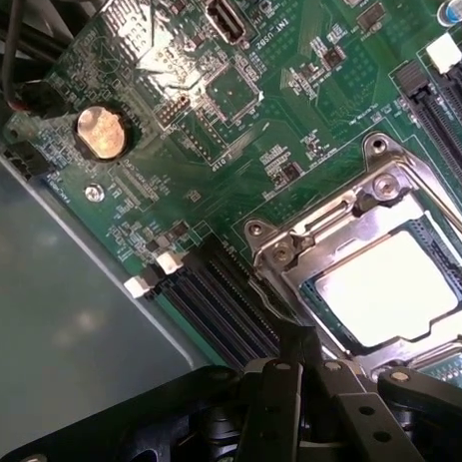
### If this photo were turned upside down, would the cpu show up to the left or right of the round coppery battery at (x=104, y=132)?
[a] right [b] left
[b]

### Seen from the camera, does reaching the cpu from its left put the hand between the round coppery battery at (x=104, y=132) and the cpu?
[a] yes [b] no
[a]

